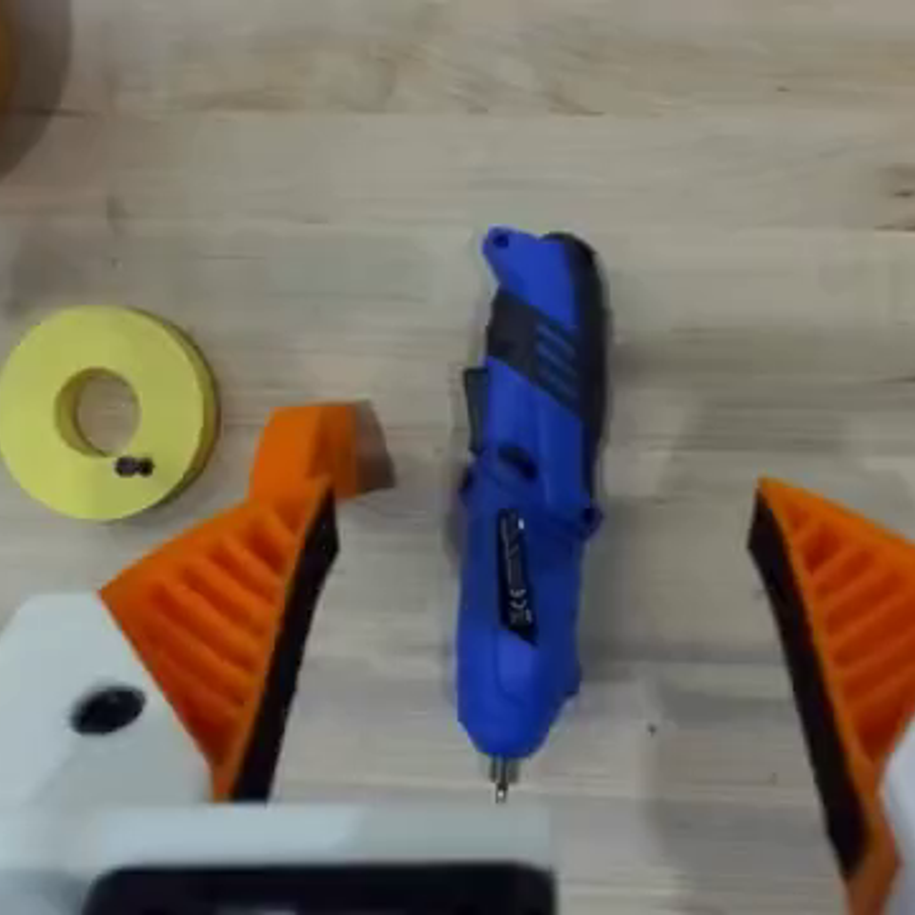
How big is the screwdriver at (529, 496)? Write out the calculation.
True size ≈ 21.7 cm
Endpoints: (510, 784), (547, 234)
Apparent size = sqrt((547 - 510)^2 + (784 - 234)^2) = 551 px
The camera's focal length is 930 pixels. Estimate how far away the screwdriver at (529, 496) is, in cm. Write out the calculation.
Distance = focal length * true size / apparent size = 930 * 21.7 / 551 = 36.6 cm
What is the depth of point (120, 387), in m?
0.393
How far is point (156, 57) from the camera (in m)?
0.390
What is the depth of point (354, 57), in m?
0.385
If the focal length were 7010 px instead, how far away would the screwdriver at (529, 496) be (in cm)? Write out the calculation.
Distance = focal length * true size / apparent size = 7010 * 21.7 / 551 = 276.1 cm
